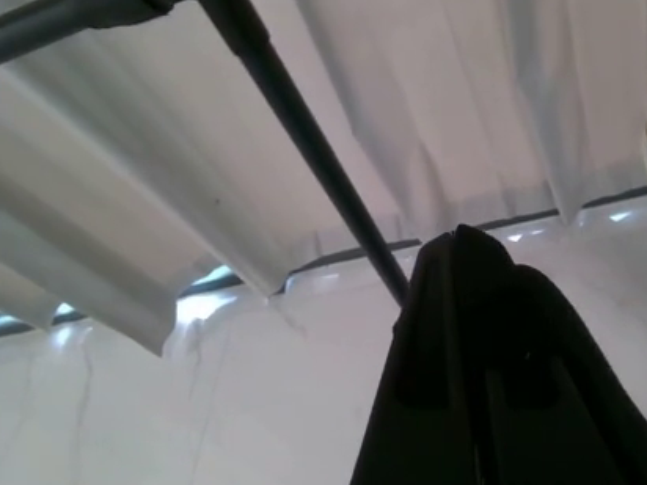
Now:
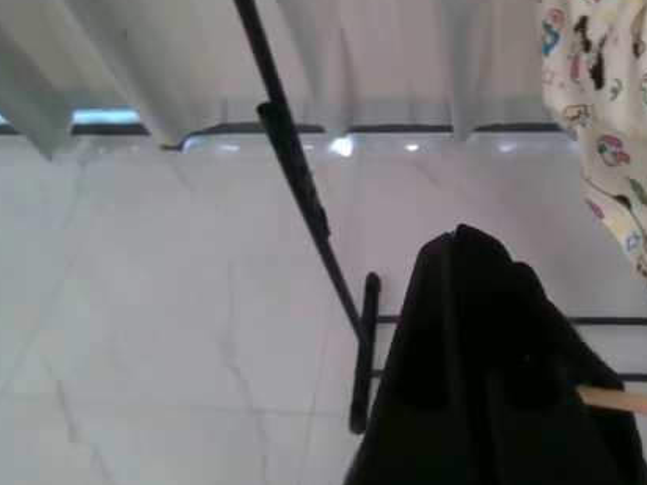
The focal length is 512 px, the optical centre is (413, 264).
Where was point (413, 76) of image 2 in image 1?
[504, 169]
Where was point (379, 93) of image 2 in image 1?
[469, 193]
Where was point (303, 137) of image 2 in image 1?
[399, 253]
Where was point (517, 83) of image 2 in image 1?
[620, 149]
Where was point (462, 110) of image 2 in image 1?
[564, 190]
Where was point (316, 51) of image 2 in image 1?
[399, 171]
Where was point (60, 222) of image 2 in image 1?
[186, 390]
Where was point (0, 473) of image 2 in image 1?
out of view
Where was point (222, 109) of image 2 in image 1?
[315, 242]
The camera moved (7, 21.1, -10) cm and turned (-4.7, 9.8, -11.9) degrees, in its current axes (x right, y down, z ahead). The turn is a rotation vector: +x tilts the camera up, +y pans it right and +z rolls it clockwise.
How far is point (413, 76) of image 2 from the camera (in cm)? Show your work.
Same point in image 1: (504, 169)
Lens distortion: small
Corrected for the turn = (504, 169) rotated by (4.7, -9.8, 11.9) degrees = (439, 139)
Disparity in y = 139 - 76 = 63 px
Pixels from centre = 139 - 264 = -125 px
Depth = (focal length * move down - pixels from centre * move ahead) / disparity = (512 * 21.1 - (-125) * (-10)) / 63 = (10803.2 - 1250) / 63 = 9553.2 / 63 = 151.6 cm
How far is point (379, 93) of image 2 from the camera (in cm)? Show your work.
Same point in image 1: (469, 193)
Lens distortion: small
Corrected for the turn = (469, 193) rotated by (4.7, -9.8, 11.9) degrees = (400, 155)
Disparity in y = 155 - 93 = 62 px
Pixels from centre = 155 - 264 = -109 px
Depth = (focal length * move down - pixels from centre * move ahead) / disparity = (512 * 21.1 - (-109) * (-10)) / 62 = (10803.2 - 1090) / 62 = 9713.2 / 62 = 156.7 cm
